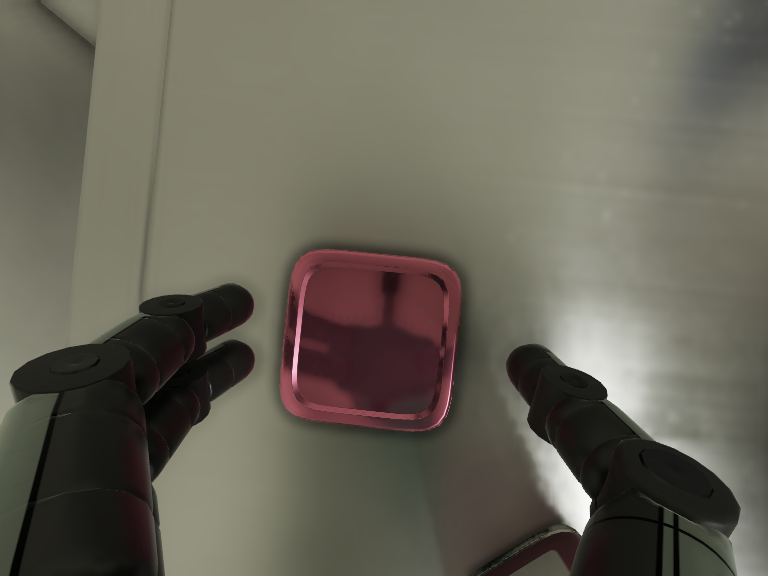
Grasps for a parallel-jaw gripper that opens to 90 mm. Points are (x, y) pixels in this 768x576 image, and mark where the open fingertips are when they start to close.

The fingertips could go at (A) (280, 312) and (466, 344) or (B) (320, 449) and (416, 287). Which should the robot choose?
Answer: A

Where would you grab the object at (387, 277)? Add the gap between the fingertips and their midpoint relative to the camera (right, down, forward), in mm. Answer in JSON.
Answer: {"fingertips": [[278, 325], [466, 346]], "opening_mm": 90, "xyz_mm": [-6, 23, 158]}

